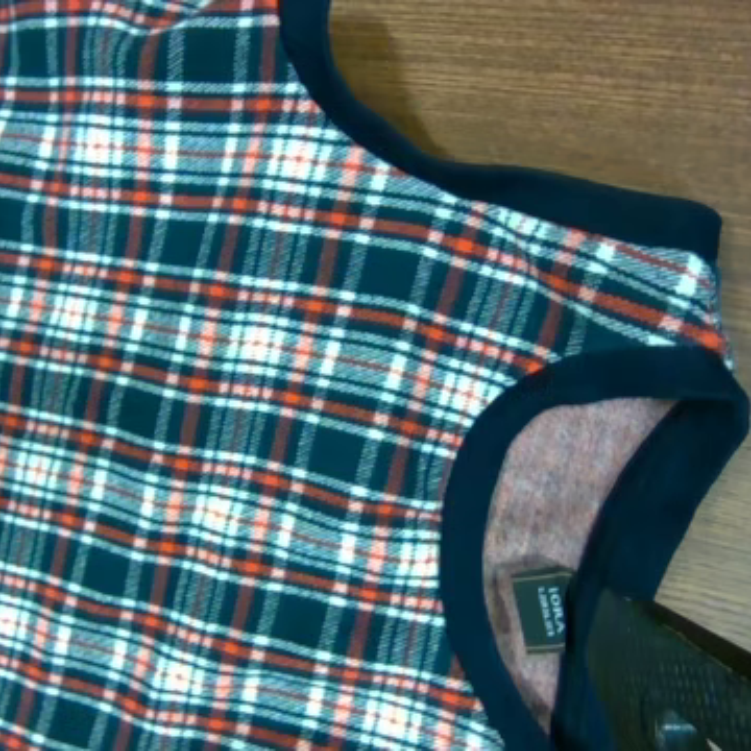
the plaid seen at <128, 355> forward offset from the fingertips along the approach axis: 0.198 m
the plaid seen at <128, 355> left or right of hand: left
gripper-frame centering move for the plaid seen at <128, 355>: left: 0.068 m, down: 0.044 m
